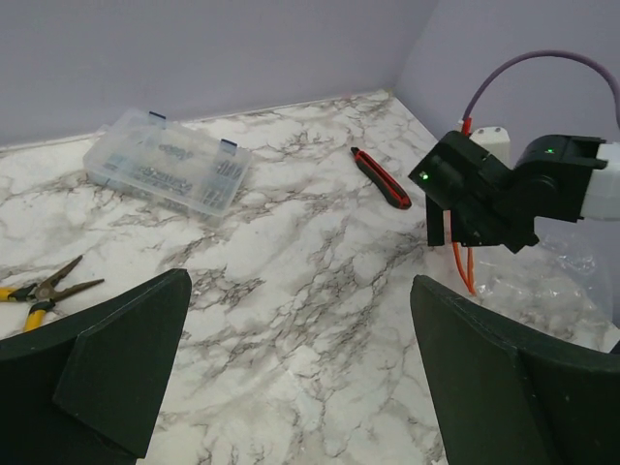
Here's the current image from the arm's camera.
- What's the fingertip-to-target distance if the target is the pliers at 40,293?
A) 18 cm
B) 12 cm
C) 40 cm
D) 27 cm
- C
